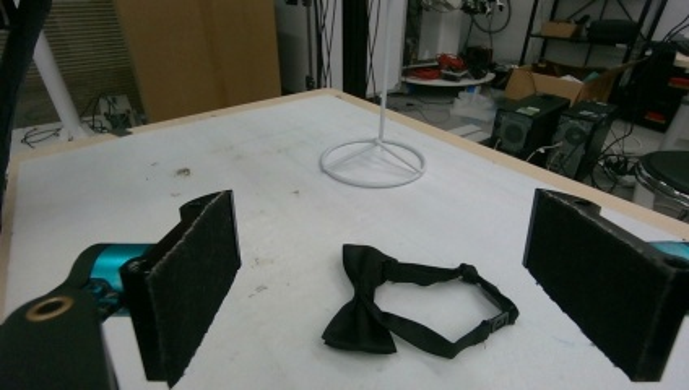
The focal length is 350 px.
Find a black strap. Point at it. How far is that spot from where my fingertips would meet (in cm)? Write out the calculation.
Where the fingertips would meet: at (372, 214), depth ~ 11.2 cm
Black strap: at (359, 329), depth ~ 23.1 cm
Forward = object depth - fingertip depth = 23.1 - 11.2 = 11.9 cm
Right of the fingertips ~ 0.1 cm
Down from the fingertips ~ 8.2 cm
Total distance = sqrt(forward**2 + right**2 + down**2) = sqrt(11.9**2 + 0.1**2 + 8.2**2) = 14.5 cm
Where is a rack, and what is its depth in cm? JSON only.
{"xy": [647, 31], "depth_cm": 232.5}
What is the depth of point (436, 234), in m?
0.337
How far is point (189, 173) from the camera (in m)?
0.447
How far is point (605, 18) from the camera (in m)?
2.555
